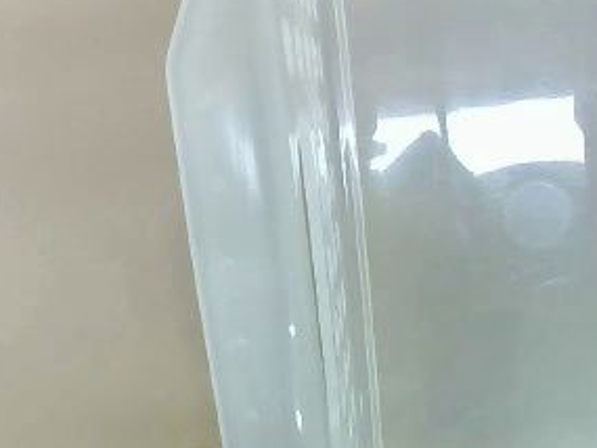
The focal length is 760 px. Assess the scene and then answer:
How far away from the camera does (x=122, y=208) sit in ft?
0.622

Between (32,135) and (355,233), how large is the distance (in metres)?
0.087

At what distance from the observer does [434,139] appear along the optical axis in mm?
181

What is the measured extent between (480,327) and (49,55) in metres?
0.130

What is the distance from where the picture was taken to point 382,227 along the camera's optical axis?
0.613ft

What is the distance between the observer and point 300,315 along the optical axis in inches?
3.62

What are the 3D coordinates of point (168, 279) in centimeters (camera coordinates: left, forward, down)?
(3.3, 19.2, 1.4)

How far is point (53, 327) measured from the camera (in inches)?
7.83

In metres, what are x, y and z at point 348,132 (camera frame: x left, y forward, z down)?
(-0.012, 0.184, -0.022)

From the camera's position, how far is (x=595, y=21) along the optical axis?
17.2 cm

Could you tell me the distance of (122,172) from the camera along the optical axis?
18.8cm

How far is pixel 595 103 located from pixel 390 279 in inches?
2.67

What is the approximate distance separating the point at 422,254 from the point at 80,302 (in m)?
0.090

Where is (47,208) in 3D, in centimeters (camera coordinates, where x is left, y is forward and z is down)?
(6.6, 19.2, -0.5)

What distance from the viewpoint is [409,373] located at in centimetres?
19.3

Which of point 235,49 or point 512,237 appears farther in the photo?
point 512,237

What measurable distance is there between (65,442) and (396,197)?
116 mm

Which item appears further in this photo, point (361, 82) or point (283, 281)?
point (361, 82)

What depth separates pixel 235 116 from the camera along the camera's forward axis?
0.085 meters

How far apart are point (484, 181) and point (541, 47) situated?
36 millimetres

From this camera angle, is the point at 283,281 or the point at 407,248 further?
the point at 407,248
